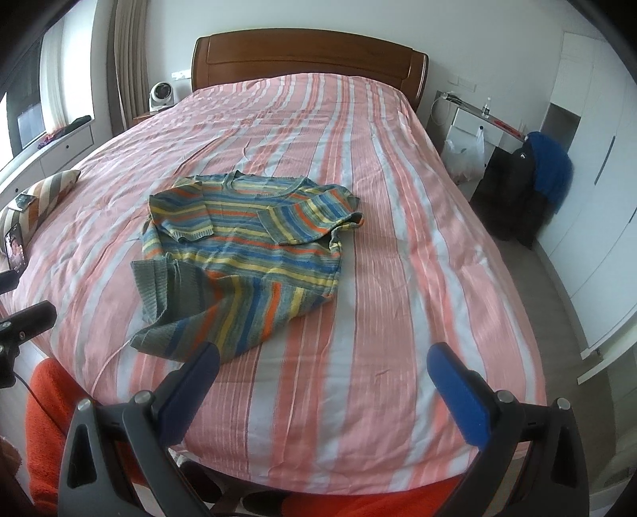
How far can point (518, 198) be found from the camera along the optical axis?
1344 mm

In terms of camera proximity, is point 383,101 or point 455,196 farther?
point 383,101

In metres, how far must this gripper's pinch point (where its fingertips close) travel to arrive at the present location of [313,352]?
0.154

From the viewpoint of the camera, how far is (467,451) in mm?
196

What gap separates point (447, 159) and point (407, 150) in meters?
0.798

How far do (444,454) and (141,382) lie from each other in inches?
14.28

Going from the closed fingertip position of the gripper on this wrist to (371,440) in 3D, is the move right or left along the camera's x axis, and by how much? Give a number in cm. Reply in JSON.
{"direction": "right", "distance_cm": 5.0}

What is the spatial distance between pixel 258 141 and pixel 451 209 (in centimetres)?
59.0

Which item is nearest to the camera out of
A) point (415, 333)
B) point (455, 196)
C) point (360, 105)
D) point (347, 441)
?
point (347, 441)

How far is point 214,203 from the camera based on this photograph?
0.432 metres

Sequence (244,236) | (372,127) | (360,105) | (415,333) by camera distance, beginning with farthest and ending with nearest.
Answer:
(360,105)
(372,127)
(244,236)
(415,333)

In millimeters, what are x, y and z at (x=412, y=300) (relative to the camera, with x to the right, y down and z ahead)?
(130, 43, 341)

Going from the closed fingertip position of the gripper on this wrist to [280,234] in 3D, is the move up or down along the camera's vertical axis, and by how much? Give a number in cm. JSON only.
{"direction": "up", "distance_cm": 9.4}

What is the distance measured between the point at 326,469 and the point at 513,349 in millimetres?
318

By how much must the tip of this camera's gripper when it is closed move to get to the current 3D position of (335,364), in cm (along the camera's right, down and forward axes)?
(1.4, 7.0, 13.6)

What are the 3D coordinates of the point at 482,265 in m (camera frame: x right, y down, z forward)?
(0.313, -0.009, 0.413)

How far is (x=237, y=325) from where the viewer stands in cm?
26.6

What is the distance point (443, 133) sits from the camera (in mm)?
1342

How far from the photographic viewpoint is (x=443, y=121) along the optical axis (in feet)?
4.405

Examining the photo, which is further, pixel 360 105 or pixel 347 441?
pixel 360 105

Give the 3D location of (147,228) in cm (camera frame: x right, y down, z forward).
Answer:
(-30.9, -7.4, 35.3)

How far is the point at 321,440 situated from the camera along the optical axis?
0.209 meters

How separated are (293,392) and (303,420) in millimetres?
33

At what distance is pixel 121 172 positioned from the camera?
49.2cm

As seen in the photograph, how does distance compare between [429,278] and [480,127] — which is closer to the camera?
[429,278]

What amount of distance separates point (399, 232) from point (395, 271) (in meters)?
0.100

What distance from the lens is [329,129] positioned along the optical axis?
851 mm
